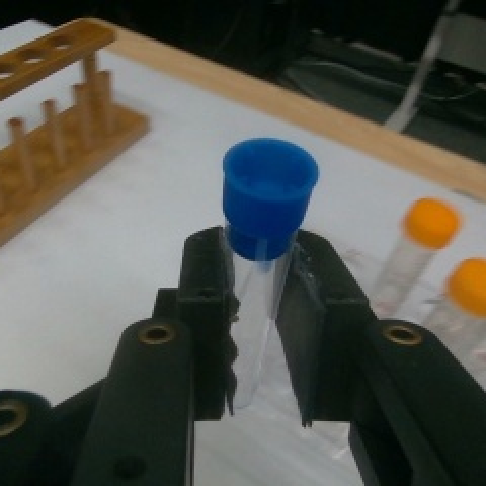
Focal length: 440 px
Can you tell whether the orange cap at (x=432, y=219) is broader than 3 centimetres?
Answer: no
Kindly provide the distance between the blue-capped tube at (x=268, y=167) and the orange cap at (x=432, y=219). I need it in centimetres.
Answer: ~13.1 centimetres
